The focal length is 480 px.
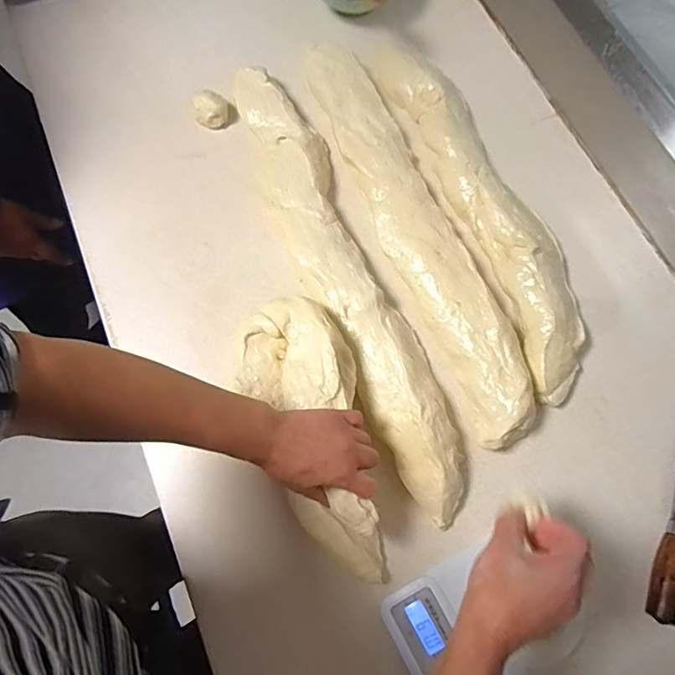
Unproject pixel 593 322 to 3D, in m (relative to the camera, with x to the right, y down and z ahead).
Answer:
(0.345, -0.020, 0.653)

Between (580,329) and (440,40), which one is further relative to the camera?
(440,40)

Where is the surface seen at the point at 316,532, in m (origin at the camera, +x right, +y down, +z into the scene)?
(-0.022, 0.208, 0.517)

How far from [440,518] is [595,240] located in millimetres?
450

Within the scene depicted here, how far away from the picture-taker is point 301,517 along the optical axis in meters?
0.530

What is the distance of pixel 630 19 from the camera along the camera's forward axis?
2.026 feet

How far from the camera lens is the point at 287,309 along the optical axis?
1.851 feet

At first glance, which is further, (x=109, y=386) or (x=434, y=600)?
(x=434, y=600)

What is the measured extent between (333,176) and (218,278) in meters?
0.226

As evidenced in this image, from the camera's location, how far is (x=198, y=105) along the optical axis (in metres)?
0.717

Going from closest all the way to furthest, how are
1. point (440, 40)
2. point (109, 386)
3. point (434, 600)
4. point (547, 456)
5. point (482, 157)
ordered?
point (109, 386), point (434, 600), point (547, 456), point (482, 157), point (440, 40)

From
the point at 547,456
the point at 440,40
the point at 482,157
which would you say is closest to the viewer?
the point at 547,456

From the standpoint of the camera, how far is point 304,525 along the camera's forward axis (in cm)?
52.5

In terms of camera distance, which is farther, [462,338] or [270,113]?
[270,113]

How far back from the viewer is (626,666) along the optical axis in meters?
0.545

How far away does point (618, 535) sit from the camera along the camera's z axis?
1.844 ft

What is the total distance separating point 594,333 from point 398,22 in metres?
0.601

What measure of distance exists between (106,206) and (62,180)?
3.48 inches

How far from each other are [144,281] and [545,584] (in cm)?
56.8

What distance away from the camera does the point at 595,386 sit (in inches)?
24.40

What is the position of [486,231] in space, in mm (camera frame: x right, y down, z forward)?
(202, -144, 658)

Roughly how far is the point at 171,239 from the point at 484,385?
45.9cm

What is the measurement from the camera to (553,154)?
0.733 m
